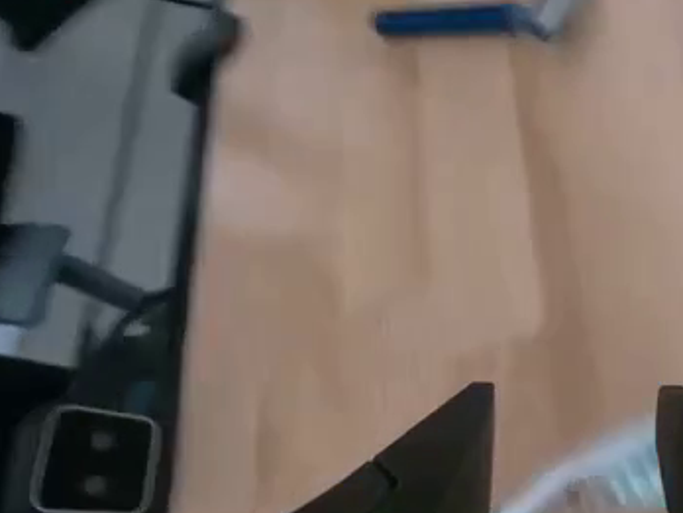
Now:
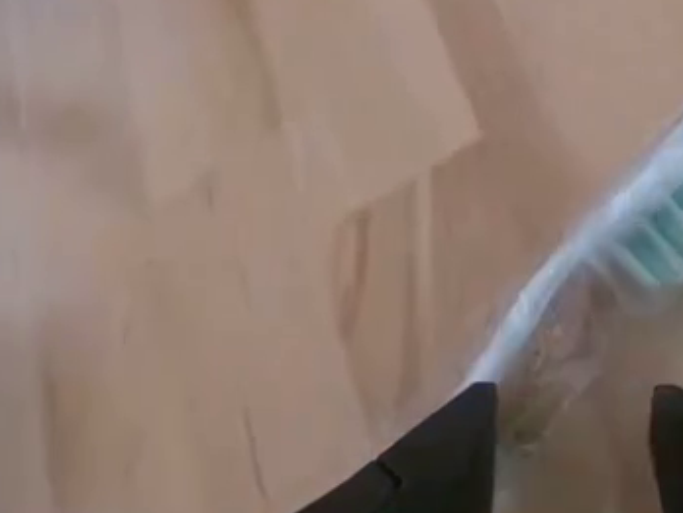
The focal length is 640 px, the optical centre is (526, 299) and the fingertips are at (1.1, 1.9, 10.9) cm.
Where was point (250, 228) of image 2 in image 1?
[395, 349]
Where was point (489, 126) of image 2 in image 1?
[550, 324]
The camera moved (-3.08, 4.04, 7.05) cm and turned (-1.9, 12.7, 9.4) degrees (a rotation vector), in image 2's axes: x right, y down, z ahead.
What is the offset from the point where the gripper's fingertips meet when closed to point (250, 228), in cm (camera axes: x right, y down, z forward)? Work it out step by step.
Same point in image 1: (395, 349)
Lens distortion: small
Without the rotation = (395, 349) rotated by (1.9, -12.7, -9.4) degrees = (248, 365)
Disparity in y = 365 - 228 = 137 px
Pixels from centre = 365 - 299 = 66 px
Depth = (focal length × move down - pixels from centre × move ahead) / disparity = (640 × 4.04 - 66 × 7.05) / 137 = (2585.6 - 465.3) / 137 = 2120.3 / 137 = 15.5 cm
Right of the camera = (x - centre x) × depth / focal length = (250 - 526) × 15.5 / 640 = -6.7 cm
Down from the camera = (y - centre y) × depth / focal length = (228 - 299) × 15.5 / 640 = -1.7 cm
From the fingertips = (right, down, depth) - fingertips = (-6.7, -1.7, 15.5) - (1.1, 1.9, 10.9) = (-7.8, -3.6, 4.6) cm
Would the fingertips close on that exact spot? no
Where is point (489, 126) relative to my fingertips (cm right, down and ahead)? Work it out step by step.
Same point in image 1: (550, 324)
Lens distortion: small
Without the rotation = (550, 324) rotated by (1.9, -12.7, -9.4) degrees = (410, 310)
Disparity in y = 310 - 126 = 184 px
Pixels from centre = 310 - 299 = 11 px
Depth = (focal length × move down - pixels from centre × move ahead) / disparity = (640 × 4.04 - 11 × 7.05) / 184 = (2585.6 - 77.55) / 184 = 2508.05 / 184 = 13.6 cm
Right of the camera = (x - centre x) × depth / focal length = (489 - 526) × 13.6 / 640 = -0.8 cm
Down from the camera = (y - centre y) × depth / focal length = (126 - 299) × 13.6 / 640 = -3.7 cm
From the fingertips = (right, down, depth) - fingertips = (-0.8, -3.7, 13.6) - (1.1, 1.9, 10.9) = (-1.9, -5.6, 2.7) cm
Would the fingertips close on that exact spot? no
